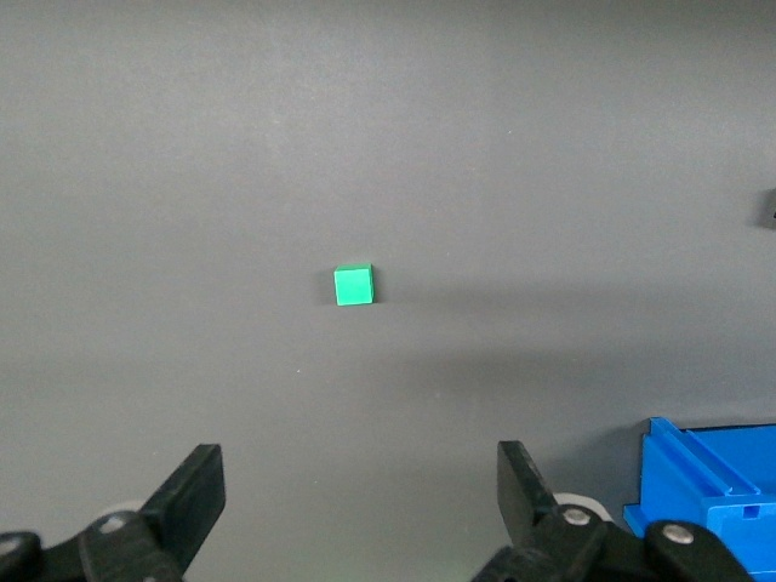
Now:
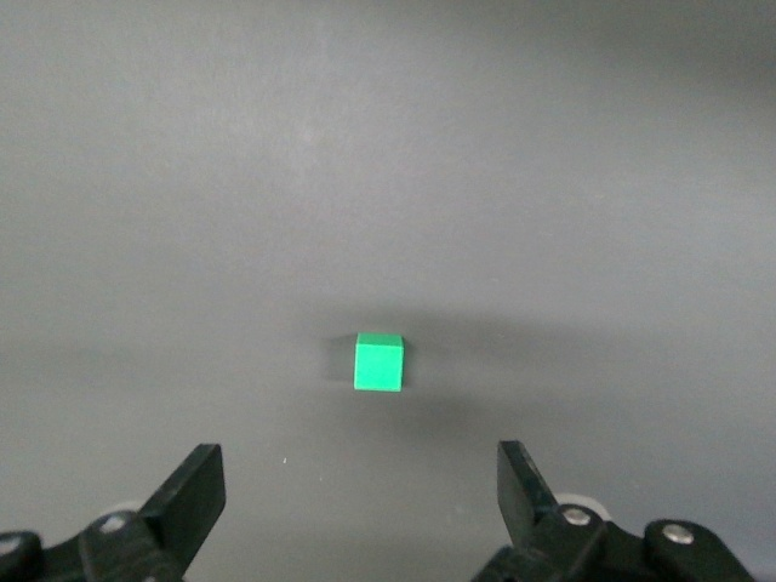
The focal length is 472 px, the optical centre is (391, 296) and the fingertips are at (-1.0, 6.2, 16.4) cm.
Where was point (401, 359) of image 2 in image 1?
[371, 277]
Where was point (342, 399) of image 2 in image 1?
[330, 318]
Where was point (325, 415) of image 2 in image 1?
[321, 331]
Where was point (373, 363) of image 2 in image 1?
[349, 284]
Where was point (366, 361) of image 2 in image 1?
[344, 284]
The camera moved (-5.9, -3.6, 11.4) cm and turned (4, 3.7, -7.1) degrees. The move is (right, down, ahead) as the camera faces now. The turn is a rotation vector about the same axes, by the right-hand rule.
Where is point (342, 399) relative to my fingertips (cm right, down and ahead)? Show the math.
Match in image 1: (330, 318)
Lens distortion: small
With the camera's turn undone = (330, 318) rotated by (-4, -3.7, 7.1) degrees = (294, 342)
Shift in y = 342 - 399 = -57 px
Pixels from centre = 342 - 296 = 46 px
Depth = (focal length × move down - pixels from centre × move ahead) / shift = (472 × (-3.6) - 46 × 11.4) / (-57) = (-1699.2 - 524.4) / (-57) = -2223.6 / (-57) = 39.0 cm
Right of the camera = (x - centre x) × depth / focal length = (342 - 391) × 39.0 / 472 = -4.0 cm
Down from the camera = (y - centre y) × depth / focal length = (399 - 296) × 39.0 / 472 = 8.5 cm
From the fingertips = (right, down, depth) - fingertips = (-4.0, 8.5, 39.0) - (-1.0, 6.2, 16.4) = (-3.0, 2.3, 22.6) cm
Between the fingers? no
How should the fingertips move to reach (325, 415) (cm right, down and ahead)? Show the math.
Match in image 1: (321, 331)
Lens distortion: small
With the camera's turn undone = (321, 331) rotated by (-4, -3.7, 7.1) degrees = (283, 354)
Shift in y = 354 - 415 = -61 px
Pixels from centre = 354 - 296 = 58 px
Depth = (focal length × move down - pixels from centre × move ahead) / shift = (472 × (-3.6) - 58 × 11.4) / (-61) = (-1699.2 - 661.2) / (-61) = -2360.4 / (-61) = 38.7 cm
Right of the camera = (x - centre x) × depth / focal length = (325 - 391) × 38.7 / 472 = -5.4 cm
Down from the camera = (y - centre y) × depth / focal length = (415 - 296) × 38.7 / 472 = 9.8 cm
From the fingertips = (right, down, depth) - fingertips = (-5.4, 9.8, 38.7) - (-1.0, 6.2, 16.4) = (-4.4, 3.6, 22.3) cm
Between the fingers? no
